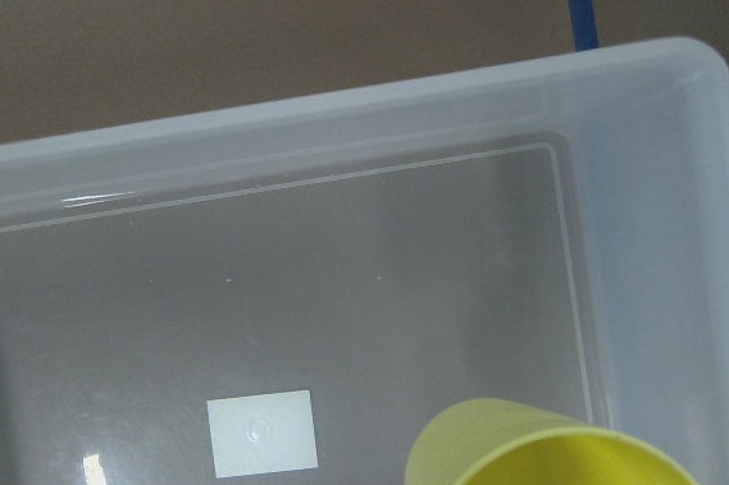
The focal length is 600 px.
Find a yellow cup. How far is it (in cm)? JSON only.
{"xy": [490, 457], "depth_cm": 17.2}
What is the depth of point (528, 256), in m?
0.256
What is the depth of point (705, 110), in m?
0.160
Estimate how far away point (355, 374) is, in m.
0.258
